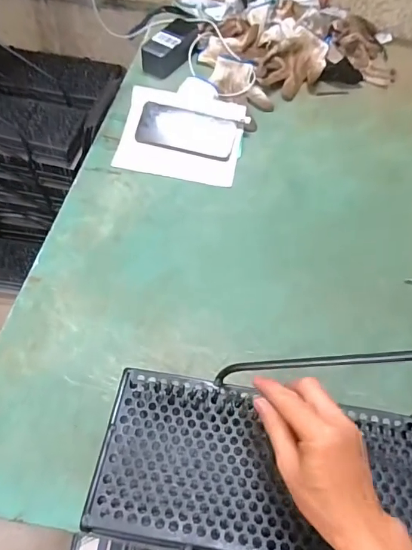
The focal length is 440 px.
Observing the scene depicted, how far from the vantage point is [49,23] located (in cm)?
116.2

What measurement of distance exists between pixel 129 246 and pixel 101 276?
65mm

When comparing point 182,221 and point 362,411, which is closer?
point 362,411

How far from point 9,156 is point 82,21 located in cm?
39.6

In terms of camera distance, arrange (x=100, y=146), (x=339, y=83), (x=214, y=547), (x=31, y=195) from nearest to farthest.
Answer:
(x=214, y=547)
(x=100, y=146)
(x=339, y=83)
(x=31, y=195)

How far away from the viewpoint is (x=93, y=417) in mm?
479

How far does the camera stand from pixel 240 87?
2.790 ft

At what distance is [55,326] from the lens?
0.541 metres

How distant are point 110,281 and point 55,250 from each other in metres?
0.091

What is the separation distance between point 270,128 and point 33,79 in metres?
0.691

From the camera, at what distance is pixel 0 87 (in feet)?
3.652

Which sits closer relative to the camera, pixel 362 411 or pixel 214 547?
pixel 214 547

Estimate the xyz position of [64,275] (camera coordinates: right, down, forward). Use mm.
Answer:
(-188, 0, 586)

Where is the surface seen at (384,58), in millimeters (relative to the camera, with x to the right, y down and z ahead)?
(384, -465, 949)

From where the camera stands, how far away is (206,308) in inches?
23.13

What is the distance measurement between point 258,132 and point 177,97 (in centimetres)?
15.8

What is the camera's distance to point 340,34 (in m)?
0.943

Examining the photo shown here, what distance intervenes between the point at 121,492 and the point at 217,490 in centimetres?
8.3

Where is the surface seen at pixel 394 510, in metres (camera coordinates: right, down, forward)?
(0.170, 0.211, 0.395)

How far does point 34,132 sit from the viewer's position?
1009 mm

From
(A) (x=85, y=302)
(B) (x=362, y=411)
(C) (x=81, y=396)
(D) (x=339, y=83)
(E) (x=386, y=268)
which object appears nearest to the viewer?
(B) (x=362, y=411)

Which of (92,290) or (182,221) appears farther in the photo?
(182,221)

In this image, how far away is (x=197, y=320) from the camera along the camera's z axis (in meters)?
0.577
